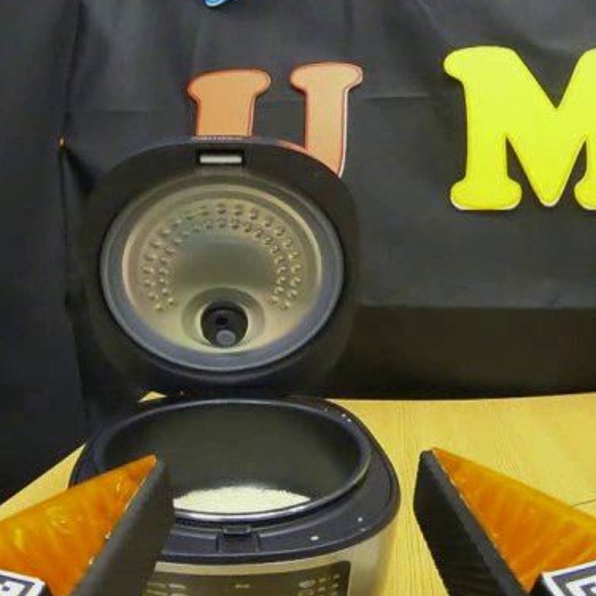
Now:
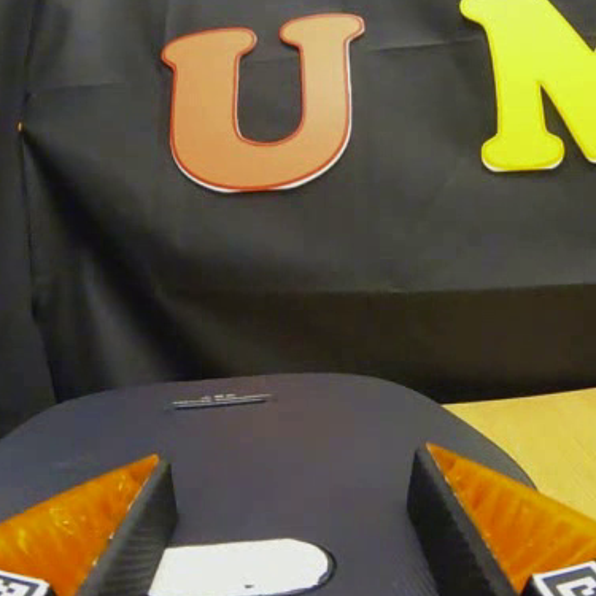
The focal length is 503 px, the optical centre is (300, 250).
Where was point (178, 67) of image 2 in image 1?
[202, 102]
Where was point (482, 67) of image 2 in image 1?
[458, 119]
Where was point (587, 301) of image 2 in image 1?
[532, 322]
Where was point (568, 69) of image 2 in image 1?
[532, 123]
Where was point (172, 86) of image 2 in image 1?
[196, 118]
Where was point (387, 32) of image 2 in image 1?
[381, 82]
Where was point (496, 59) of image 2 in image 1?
[470, 113]
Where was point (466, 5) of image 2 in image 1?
[449, 63]
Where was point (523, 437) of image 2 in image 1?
[467, 435]
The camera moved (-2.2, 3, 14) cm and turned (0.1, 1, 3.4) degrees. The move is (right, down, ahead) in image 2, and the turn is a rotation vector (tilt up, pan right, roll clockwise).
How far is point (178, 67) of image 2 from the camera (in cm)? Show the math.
In image 1: (202, 102)
Lens distortion: too large to triangulate
Depth by eye ≈ 70.7 cm
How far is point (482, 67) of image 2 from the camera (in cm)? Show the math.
In image 1: (458, 119)
Lens distortion: too large to triangulate
Depth by eye ≈ 59.0 cm
